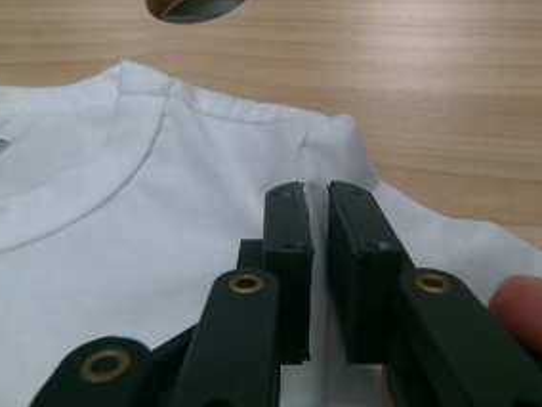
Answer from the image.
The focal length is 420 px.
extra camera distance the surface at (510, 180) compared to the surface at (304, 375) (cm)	3
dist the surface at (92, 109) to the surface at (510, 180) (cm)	14
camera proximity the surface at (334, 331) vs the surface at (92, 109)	surface at (334, 331)
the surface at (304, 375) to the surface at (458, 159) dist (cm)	8
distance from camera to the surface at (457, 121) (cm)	13
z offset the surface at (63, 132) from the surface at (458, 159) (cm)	2
